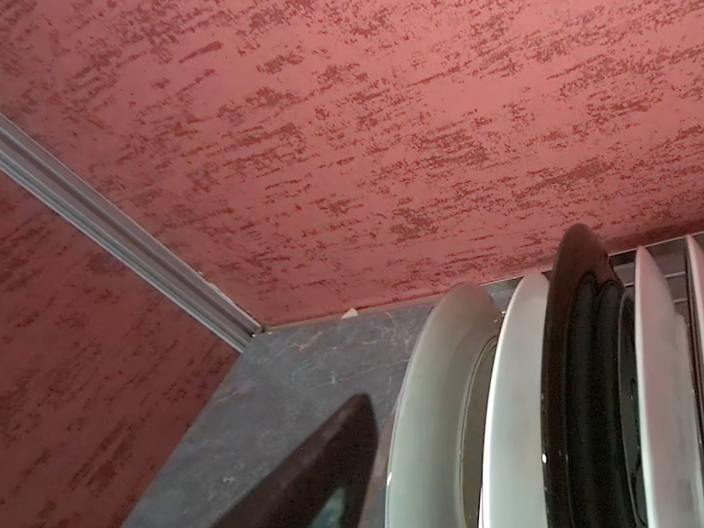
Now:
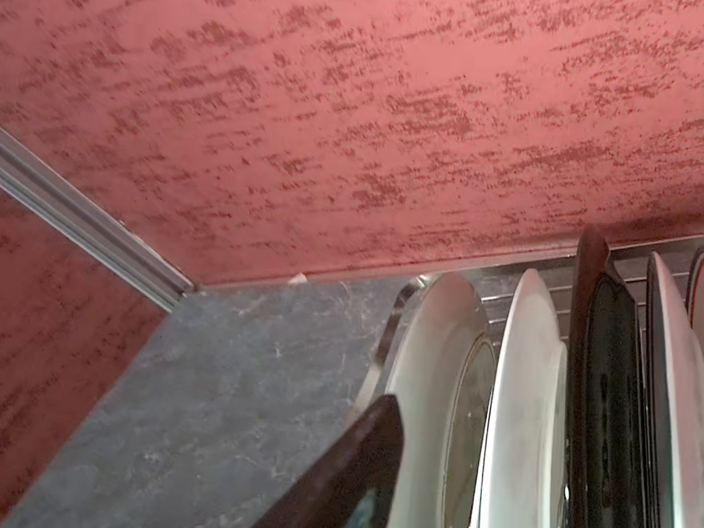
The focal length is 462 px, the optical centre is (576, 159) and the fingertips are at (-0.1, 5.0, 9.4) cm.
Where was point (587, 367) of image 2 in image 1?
[567, 350]
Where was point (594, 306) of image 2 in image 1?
[577, 297]
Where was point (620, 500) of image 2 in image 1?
[601, 463]
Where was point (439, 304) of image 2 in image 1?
[451, 310]
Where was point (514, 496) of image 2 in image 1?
[516, 472]
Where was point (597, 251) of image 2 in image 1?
[583, 245]
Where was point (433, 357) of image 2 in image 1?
[445, 359]
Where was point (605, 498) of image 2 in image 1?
[586, 463]
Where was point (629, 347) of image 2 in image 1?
[612, 333]
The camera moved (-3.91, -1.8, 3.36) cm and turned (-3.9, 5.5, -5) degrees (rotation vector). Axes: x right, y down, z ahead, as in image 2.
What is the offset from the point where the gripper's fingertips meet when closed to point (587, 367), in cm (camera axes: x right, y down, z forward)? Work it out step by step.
Same point in image 1: (567, 350)
Lens distortion: small
Corrected for the turn = (567, 350) rotated by (3.9, -5.5, 5) degrees = (508, 312)
Disparity in x = 508 - 587 = -79 px
Pixels from centre = 508 - 576 = -68 px
Depth = (focal length * move right - pixels from centre * move ahead) / disparity = (462 * (-3.91) - (-68) * 3.36) / (-79) = (-1806.42 - (-228.48)) / (-79) = -1577.94 / (-79) = 20.0 cm
Right of the camera ≈ 0.5 cm
Down from the camera ≈ 8.4 cm
From the fingertips = (right, down, depth) - fingertips = (0.5, 8.4, 20.0) - (-0.1, 5.0, 9.4) = (0.6, 3.4, 10.6) cm
Is that point where the fingertips would close? no
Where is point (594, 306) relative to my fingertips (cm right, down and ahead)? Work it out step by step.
Same point in image 1: (577, 297)
Lens distortion: small
Corrected for the turn = (577, 297) rotated by (3.9, -5.5, 5) degrees = (522, 262)
Disparity in x = 522 - 594 = -72 px
Pixels from centre = 522 - 576 = -54 px
Depth = (focal length * move right - pixels from centre * move ahead) / disparity = (462 * (-3.91) - (-54) * 3.36) / (-72) = (-1806.42 - (-181.44)) / (-72) = -1624.98 / (-72) = 22.6 cm
Right of the camera ≈ 0.9 cm
Down from the camera ≈ 6.7 cm
From the fingertips = (right, down, depth) - fingertips = (0.9, 6.7, 22.6) - (-0.1, 5.0, 9.4) = (1.0, 1.7, 13.2) cm
Is that point where the fingertips would close? no
